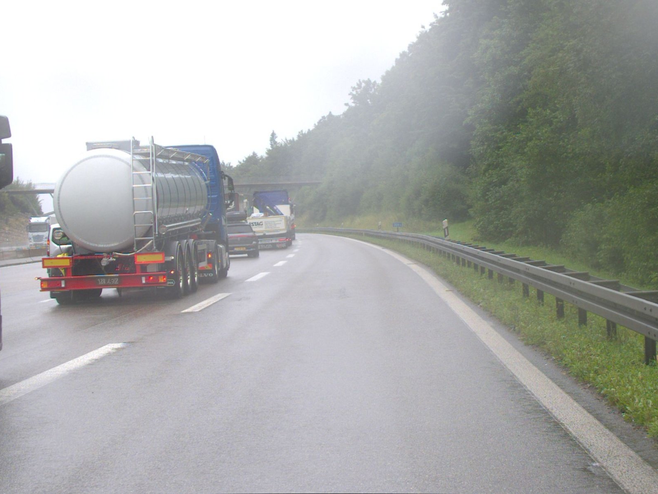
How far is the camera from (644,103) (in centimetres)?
3738

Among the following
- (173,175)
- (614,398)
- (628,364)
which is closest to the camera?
(614,398)

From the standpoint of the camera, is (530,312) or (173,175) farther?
(173,175)

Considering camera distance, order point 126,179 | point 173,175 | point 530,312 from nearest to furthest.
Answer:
point 530,312
point 126,179
point 173,175

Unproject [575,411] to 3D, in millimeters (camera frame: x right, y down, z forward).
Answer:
(1922, 1274, 10994)

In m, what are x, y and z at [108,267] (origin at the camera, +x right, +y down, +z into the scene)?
(-4.51, 0.43, 28.85)

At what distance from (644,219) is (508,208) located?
109ft

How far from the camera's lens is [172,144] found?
104ft

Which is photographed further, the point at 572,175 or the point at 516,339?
the point at 572,175

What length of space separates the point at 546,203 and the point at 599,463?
51.9 m

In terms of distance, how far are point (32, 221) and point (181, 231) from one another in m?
5.08

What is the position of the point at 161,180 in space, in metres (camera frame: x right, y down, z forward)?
(-3.21, -1.27, 26.99)

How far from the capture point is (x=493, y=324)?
18916 millimetres

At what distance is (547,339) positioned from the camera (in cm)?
1591

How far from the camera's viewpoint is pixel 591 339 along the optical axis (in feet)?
49.0

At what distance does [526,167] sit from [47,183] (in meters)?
39.3

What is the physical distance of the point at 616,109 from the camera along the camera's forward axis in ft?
128

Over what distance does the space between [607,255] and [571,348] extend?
1110 inches

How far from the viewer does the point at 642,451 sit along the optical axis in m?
9.72

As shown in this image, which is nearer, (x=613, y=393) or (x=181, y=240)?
(x=613, y=393)

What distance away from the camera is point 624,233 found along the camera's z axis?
41082 millimetres

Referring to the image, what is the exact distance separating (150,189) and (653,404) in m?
17.9

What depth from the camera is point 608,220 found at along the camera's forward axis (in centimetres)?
4739
